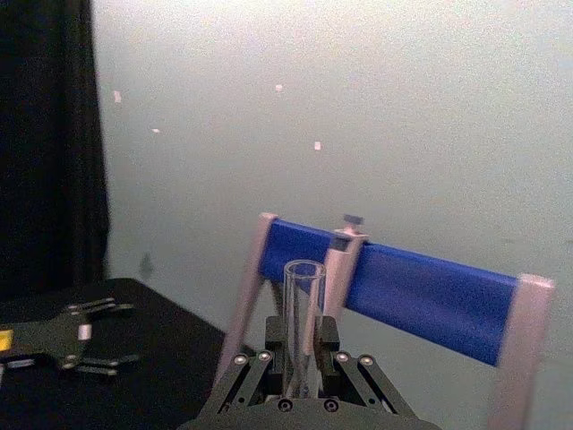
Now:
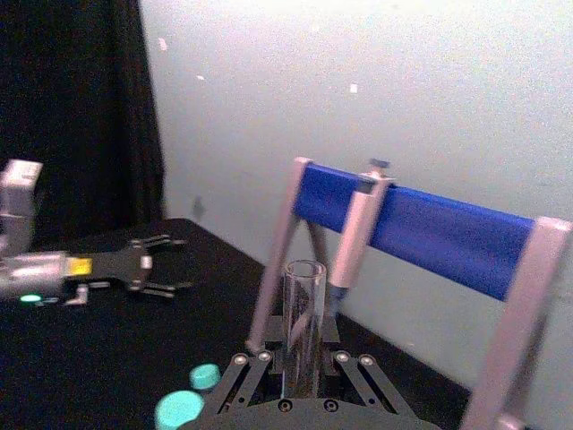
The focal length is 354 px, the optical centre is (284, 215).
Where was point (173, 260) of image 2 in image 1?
[116, 328]
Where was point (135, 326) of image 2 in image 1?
[66, 414]
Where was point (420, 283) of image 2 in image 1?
[392, 344]
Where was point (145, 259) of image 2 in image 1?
[83, 328]
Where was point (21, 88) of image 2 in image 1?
out of view
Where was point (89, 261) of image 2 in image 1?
[9, 333]
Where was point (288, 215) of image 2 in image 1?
[254, 273]
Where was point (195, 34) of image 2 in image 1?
[152, 89]
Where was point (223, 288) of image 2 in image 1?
[175, 357]
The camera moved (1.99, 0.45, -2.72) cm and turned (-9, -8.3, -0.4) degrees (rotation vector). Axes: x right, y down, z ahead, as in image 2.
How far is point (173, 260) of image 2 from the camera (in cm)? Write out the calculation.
In image 1: (116, 328)
Lens distortion: small
Corrected for the turn = (116, 328) rotated by (9, 8.3, 0.4) degrees = (179, 264)
Shift in x = 179 - 173 = 6 px, too small to triangulate
Depth ≈ 75.0 cm
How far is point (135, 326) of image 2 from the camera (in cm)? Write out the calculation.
In image 1: (66, 414)
Lens distortion: small
Corrected for the turn = (66, 414) rotated by (9, 8.3, 0.4) degrees = (142, 334)
Shift in y = 334 - 326 = 8 px, too small to triangulate
Depth ≈ 54.3 cm
